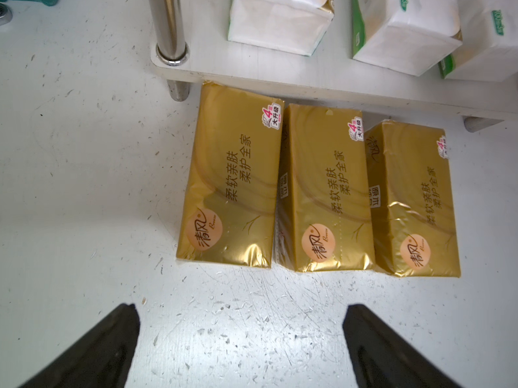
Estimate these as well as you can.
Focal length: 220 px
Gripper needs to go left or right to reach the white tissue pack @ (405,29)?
Right, as far as I can tell.

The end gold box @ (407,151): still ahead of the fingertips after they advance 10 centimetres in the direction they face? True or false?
true

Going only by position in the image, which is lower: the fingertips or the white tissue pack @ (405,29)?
The fingertips are lower in the image.

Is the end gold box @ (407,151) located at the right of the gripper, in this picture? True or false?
true

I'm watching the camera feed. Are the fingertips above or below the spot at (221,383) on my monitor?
The fingertips appear above the spot at (221,383) in the image.

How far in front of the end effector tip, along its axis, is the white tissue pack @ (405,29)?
The white tissue pack @ (405,29) is 19 centimetres ahead.

